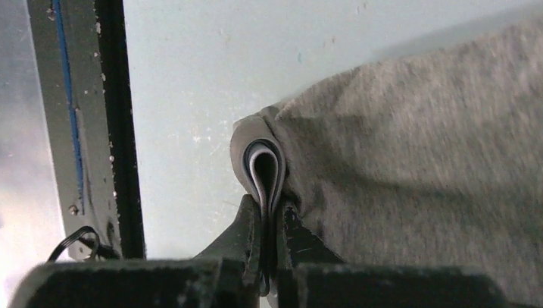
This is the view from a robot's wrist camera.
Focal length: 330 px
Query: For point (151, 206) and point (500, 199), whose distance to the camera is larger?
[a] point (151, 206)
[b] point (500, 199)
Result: a
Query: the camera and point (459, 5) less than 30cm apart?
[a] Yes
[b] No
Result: a
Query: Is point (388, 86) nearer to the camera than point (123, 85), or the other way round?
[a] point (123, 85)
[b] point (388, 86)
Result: b
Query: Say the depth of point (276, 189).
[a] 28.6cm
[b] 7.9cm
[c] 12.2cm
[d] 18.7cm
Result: c
